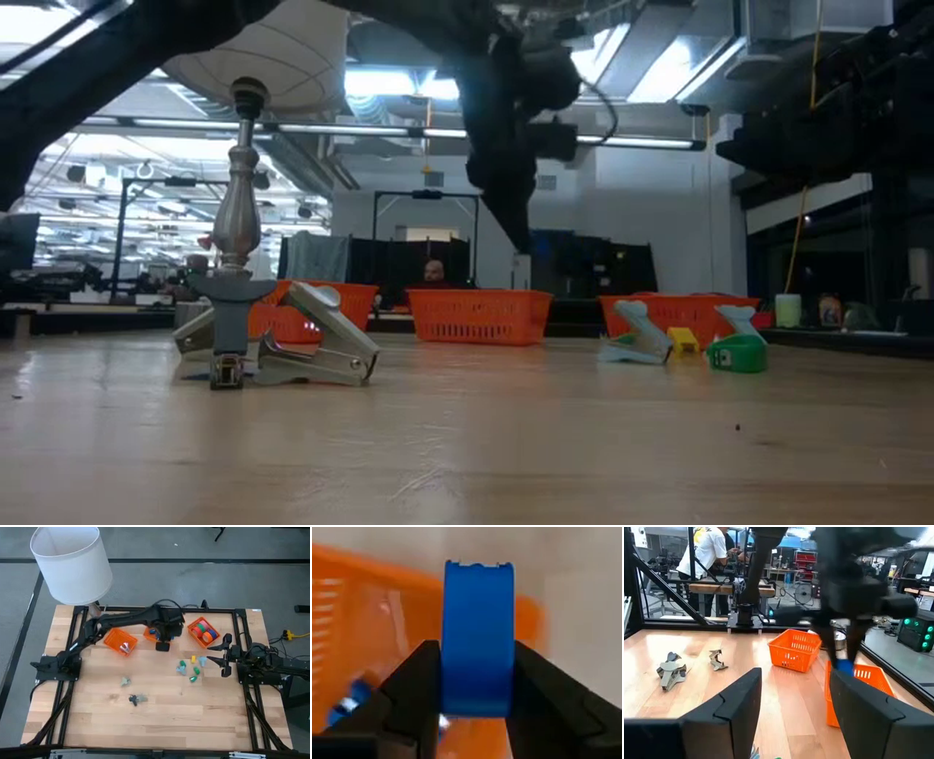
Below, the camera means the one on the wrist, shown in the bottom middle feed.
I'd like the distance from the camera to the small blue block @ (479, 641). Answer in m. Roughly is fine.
approximately 0.09 m

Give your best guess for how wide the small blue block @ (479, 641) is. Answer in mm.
approximately 16 mm

